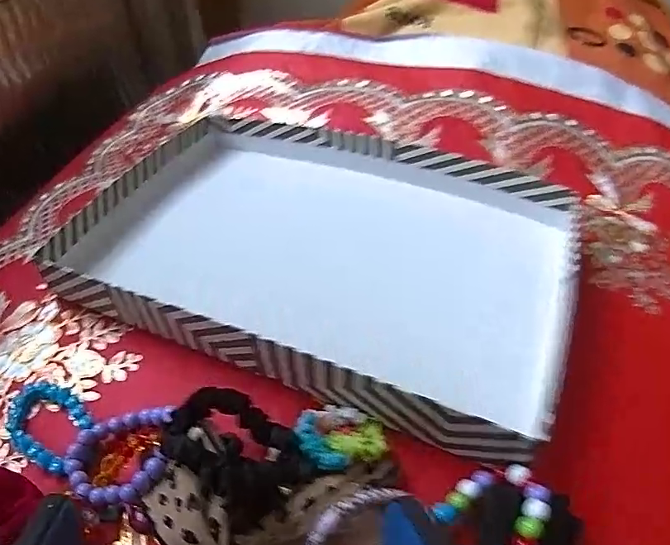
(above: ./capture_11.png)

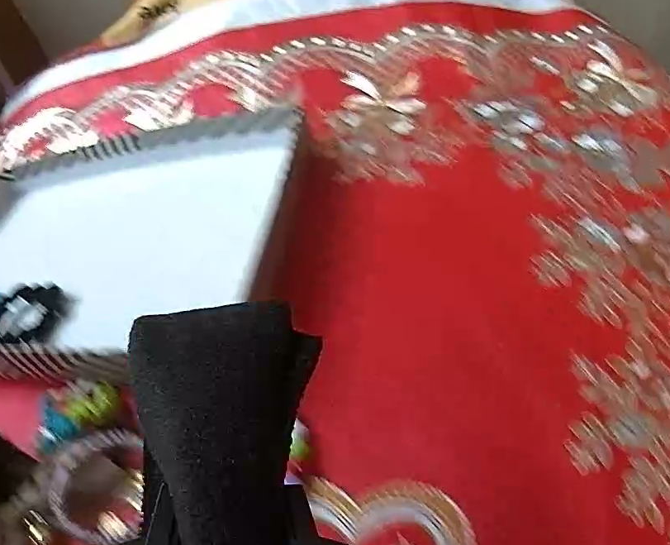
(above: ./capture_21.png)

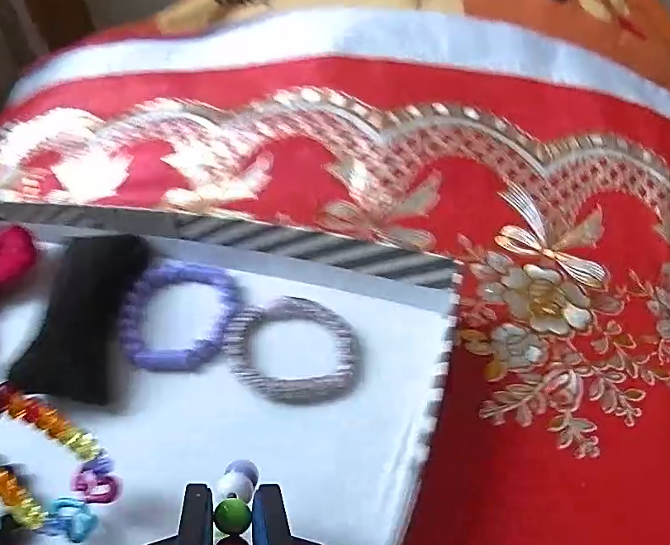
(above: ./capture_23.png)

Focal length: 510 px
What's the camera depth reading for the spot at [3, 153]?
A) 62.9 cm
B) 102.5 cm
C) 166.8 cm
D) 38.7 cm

D

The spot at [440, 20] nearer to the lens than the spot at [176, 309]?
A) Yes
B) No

B

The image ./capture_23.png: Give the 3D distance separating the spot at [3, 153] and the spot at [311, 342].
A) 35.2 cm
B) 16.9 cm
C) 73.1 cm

A

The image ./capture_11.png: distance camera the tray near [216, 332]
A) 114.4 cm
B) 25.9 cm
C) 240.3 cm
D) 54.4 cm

B

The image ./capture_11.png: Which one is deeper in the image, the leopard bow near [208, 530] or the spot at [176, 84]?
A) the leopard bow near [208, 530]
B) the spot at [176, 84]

B

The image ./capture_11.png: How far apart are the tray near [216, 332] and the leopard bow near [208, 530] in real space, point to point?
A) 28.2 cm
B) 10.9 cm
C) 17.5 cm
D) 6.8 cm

B

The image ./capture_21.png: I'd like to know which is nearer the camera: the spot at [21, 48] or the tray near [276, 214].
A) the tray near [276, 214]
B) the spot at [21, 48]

A

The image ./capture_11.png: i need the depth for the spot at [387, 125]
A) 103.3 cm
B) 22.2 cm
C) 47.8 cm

C

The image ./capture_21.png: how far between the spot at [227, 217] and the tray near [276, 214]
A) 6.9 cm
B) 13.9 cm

A

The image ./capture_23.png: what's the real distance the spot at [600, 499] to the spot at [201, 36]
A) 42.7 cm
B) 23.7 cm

A

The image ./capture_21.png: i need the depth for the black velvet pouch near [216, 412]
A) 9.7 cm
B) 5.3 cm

A

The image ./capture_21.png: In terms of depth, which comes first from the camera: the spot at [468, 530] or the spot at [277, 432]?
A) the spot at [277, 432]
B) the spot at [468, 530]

A

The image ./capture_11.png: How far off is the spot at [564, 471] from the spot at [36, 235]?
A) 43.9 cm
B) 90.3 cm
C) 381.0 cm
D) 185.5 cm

A

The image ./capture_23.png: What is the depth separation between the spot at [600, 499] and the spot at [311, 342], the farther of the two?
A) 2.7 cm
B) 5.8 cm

B

